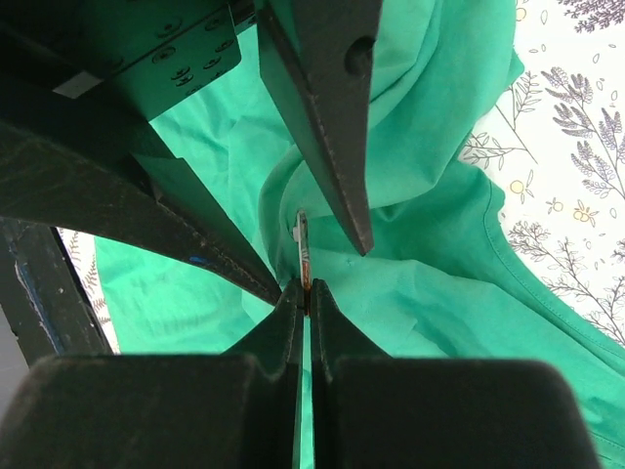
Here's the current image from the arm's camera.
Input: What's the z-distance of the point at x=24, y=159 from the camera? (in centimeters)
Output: 5.9cm
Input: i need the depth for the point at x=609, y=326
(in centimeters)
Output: 24.5cm
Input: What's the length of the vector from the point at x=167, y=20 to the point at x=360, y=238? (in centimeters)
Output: 8.6cm
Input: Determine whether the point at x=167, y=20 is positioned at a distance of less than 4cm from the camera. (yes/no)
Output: no
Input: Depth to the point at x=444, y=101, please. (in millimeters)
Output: 242mm
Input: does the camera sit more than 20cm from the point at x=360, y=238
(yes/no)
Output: no
